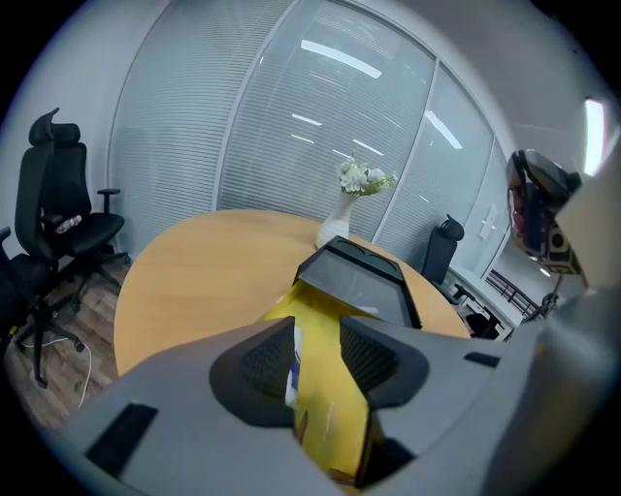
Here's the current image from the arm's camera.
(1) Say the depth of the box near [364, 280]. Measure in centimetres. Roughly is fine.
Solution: 27 centimetres
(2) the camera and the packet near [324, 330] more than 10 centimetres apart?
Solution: yes
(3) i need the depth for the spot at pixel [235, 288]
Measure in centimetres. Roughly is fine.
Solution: 23 centimetres
